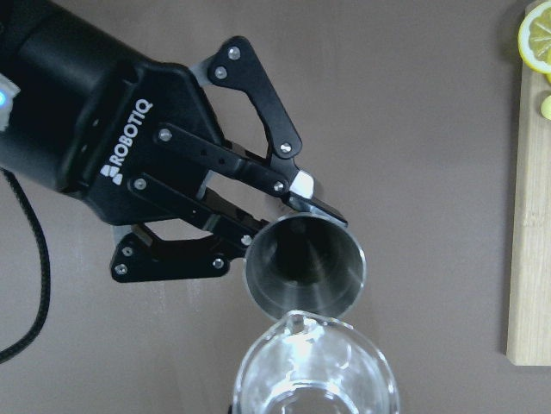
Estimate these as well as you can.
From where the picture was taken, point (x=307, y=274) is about eighteen centimetres away.
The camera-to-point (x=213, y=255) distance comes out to twenty centimetres.
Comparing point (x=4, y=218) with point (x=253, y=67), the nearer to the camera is point (x=253, y=67).
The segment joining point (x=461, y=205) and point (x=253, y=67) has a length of twenty-eight centimetres.
